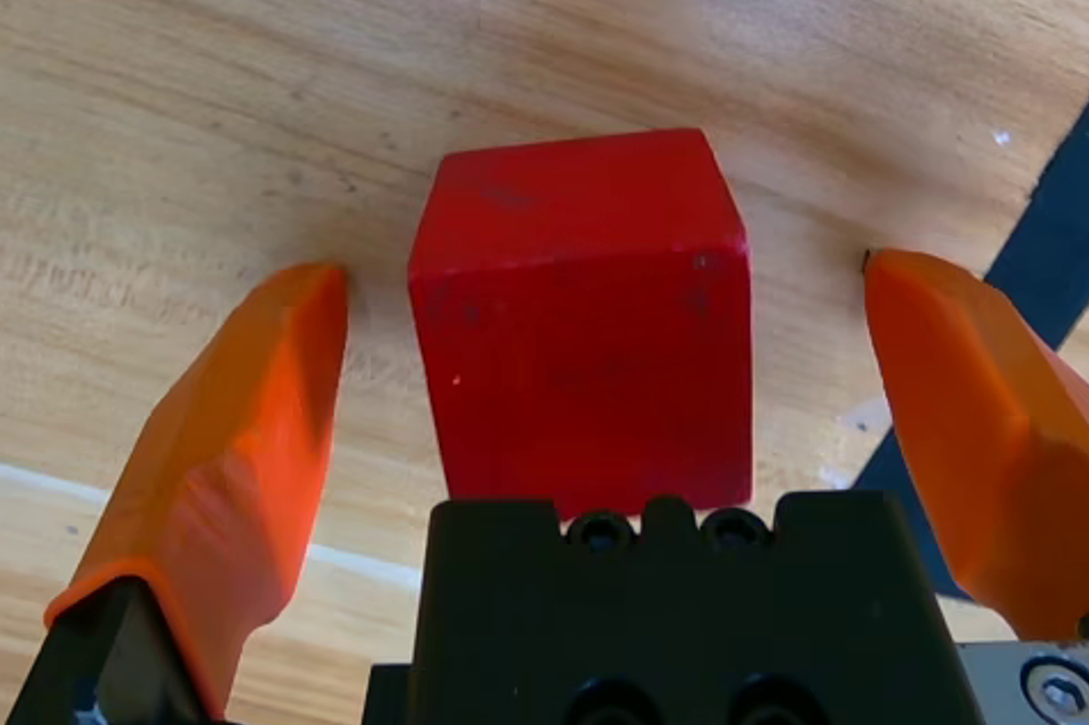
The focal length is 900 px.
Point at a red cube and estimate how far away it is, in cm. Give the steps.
Position in the image: (584, 314)
Edge pixels: (416, 338), (752, 315)
Apparent size = √((752 − 416)² + (338 − 315)²) = 337 px
Real size ≈ 3.9 cm
Distance = focal length × real size / apparent size = 900 × 3.9 / 337 = 10.4 cm
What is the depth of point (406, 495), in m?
0.170
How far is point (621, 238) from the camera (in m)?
0.104
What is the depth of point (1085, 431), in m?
0.094
